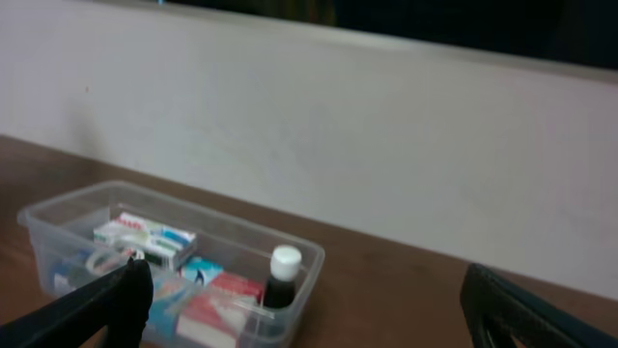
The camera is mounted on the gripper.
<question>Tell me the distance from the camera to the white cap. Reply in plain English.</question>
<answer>That's 30.4 centimeters.</answer>
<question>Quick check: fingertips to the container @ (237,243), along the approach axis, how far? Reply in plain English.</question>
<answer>25.3 centimeters more.</answer>
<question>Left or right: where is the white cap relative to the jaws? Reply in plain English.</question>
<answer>The white cap? left.</answer>
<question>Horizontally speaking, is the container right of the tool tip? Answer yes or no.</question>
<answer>no</answer>
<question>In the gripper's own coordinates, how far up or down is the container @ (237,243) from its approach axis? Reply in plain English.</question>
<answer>Shift 17.6 centimeters down.</answer>
